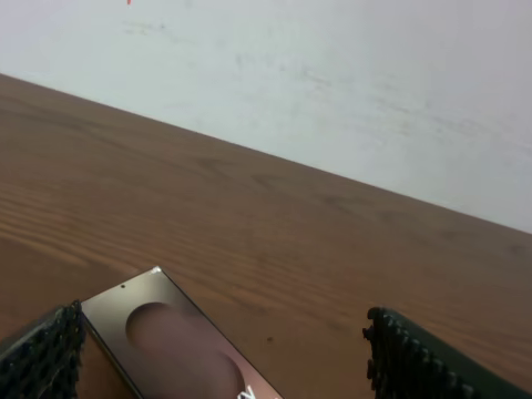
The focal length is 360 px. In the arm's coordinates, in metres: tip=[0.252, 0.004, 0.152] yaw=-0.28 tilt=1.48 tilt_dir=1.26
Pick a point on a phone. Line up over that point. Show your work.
Phone: pixel (177, 360)
Where the gripper would land: below the image
Offset right in the image ≈ 0.005 m
Offset up in the image ≈ 0.091 m
Image right, in the arm's axes = (cos(yaw), sin(yaw)) = (cos(-0.28), sin(-0.28)) = (0.961, -0.276)
Image up, in the arm's axes = (-sin(yaw), cos(yaw)) = (0.276, 0.961)
Move = offset right × image right + offset up × image up = 0.005 × (0.961, -0.276) + 0.091 × (0.276, 0.961) = (0.030, 0.086) m
Target = tip + move = (0.252, 0.004) + (0.030, 0.086) = (0.282, 0.090) m
Length of the move = √(0.030² + 0.086²) = 0.091 m
Already lined up (within 0.02 m)? 0.091 ≥ 0.02, so no
